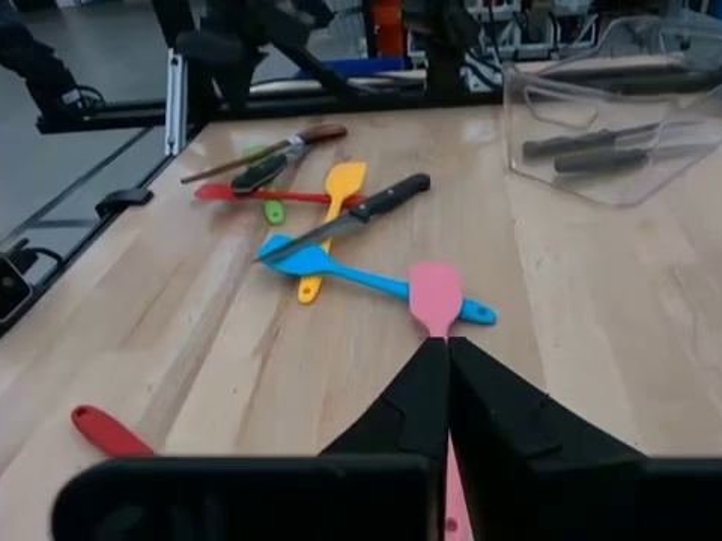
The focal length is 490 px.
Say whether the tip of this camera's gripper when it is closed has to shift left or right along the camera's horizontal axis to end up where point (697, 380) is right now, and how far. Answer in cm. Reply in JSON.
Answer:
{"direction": "right", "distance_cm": 18.9}

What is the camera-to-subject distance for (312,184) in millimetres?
553

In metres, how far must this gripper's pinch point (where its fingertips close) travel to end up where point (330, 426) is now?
0.208

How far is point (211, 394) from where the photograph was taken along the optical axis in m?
0.331

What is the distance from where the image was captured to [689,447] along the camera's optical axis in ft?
0.822

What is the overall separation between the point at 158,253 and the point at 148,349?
0.134 m

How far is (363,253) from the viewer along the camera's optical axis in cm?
43.5

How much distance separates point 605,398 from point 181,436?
262 millimetres

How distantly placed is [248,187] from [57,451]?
0.284m

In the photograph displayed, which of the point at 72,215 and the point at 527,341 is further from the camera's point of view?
the point at 72,215

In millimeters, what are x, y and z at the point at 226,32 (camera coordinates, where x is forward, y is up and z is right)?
(512, 247, -138)

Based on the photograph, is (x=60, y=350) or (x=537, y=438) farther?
(x=60, y=350)

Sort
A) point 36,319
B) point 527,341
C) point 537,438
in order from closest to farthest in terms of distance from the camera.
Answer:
point 537,438 < point 527,341 < point 36,319

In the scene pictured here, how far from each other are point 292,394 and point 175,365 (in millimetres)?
96

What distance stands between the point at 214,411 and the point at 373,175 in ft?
1.062

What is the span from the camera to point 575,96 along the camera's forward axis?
0.437 meters

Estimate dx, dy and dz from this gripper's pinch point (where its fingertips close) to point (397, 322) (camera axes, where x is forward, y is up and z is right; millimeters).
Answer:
(253, -20, 10)

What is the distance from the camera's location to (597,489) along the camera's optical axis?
3.9 cm

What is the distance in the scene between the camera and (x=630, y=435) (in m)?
0.261

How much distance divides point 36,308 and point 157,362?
15.3 cm

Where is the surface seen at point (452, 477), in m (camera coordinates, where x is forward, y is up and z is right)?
(0.257, -0.111, 0.049)

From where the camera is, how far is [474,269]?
39.5cm

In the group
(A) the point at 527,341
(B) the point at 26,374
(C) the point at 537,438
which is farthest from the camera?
(B) the point at 26,374

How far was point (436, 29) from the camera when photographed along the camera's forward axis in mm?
629

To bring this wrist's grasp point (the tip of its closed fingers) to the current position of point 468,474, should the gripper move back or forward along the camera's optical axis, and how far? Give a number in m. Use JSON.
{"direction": "back", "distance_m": 0.025}

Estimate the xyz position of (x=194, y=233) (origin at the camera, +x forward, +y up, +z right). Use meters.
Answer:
(0.500, 0.037, -0.166)

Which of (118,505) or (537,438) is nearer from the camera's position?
(118,505)
